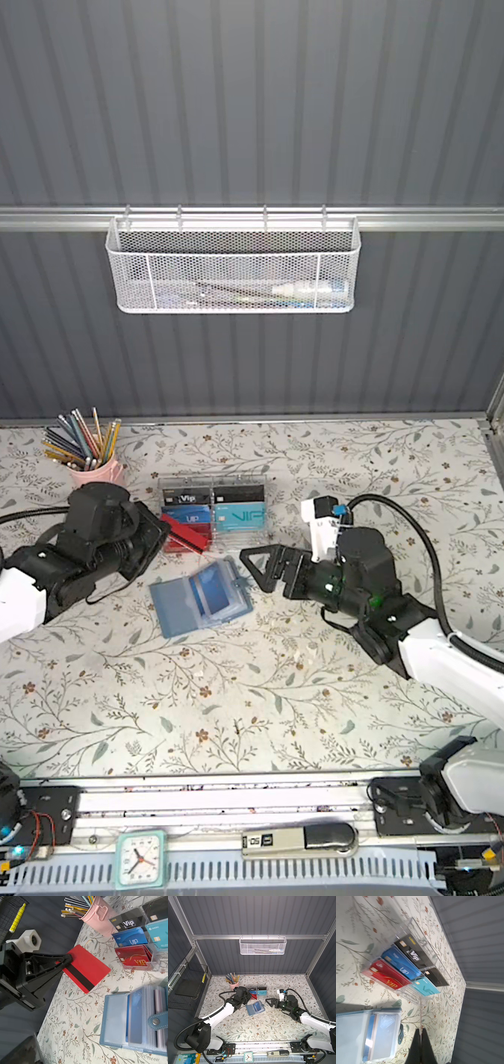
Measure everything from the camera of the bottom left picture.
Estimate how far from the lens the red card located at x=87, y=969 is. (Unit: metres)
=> Around 0.212 metres.
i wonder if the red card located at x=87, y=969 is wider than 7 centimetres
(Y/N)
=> N.
